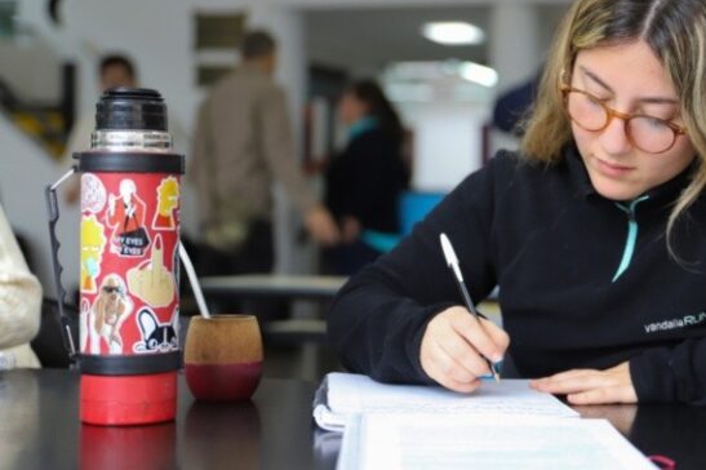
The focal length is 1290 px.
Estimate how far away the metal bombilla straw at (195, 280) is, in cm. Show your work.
Edges: (179, 241), (207, 318)
Actual size: about 8.3 cm
Size in the image = sqrt((207 - 179)^2 + (318 - 241)^2) = 82 px
Depth = focal length * actual size / size in the image = 1290 * 8.3 / 82 = 130.6 cm
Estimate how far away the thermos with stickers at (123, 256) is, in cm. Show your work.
Edges: (117, 89), (110, 426)
Actual size: about 29.3 cm
Size in the image = sqrt((117 - 110)^2 + (426 - 89)^2) = 337 px
Depth = focal length * actual size / size in the image = 1290 * 29.3 / 337 = 112.2 cm
